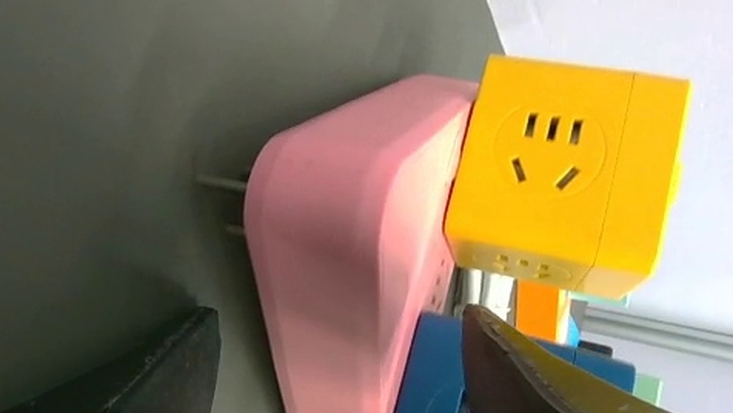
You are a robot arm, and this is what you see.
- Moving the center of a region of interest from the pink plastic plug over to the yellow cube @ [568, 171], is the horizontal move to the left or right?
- Right
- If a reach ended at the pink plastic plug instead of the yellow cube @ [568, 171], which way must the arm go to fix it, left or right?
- Right
